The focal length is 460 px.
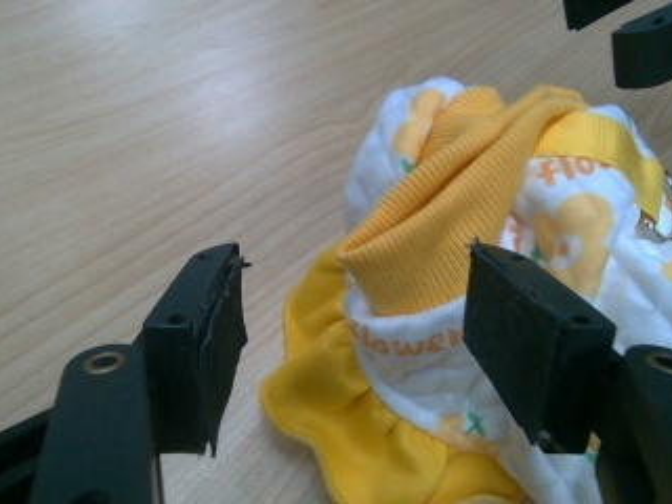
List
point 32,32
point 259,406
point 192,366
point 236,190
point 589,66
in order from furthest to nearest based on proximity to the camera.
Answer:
point 589,66, point 32,32, point 236,190, point 259,406, point 192,366

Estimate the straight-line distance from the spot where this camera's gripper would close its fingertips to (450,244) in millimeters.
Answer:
29

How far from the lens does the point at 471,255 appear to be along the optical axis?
0.095 meters

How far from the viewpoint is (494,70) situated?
11.63 inches

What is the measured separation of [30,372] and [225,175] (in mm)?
117

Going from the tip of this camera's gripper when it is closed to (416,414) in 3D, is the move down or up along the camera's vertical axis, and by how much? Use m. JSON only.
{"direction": "down", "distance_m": 0.040}

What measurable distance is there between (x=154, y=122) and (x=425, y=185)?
176 mm

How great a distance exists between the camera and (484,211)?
0.390ft

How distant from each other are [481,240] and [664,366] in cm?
5.8

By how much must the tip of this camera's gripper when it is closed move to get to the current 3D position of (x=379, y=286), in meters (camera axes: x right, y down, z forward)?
(0.009, 0.001, 0.005)

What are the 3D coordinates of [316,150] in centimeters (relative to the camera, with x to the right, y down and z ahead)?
(-1.1, -5.3, 23.6)

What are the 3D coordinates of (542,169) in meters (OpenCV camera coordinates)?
(0.053, -0.021, 0.121)

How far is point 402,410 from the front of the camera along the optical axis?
5.32 inches

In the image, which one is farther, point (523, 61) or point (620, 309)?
point (523, 61)

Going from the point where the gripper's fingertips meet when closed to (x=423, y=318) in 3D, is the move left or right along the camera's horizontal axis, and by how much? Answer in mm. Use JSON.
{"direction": "right", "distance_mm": 20}

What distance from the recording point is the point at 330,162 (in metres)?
0.232

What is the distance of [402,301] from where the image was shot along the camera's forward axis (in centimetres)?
12.0

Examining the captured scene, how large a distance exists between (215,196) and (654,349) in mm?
181

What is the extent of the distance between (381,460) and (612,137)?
0.363 feet

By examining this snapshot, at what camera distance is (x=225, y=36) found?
292 mm

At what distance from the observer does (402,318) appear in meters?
0.120

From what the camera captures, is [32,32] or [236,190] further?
[32,32]

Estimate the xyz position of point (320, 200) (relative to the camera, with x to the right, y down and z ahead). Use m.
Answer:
(-0.008, -0.024, 0.216)

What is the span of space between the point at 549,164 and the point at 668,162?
183mm

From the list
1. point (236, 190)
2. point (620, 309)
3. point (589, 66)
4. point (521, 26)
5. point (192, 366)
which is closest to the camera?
point (192, 366)

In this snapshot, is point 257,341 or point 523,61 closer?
point 257,341

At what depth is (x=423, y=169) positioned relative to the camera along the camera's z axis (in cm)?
12.1
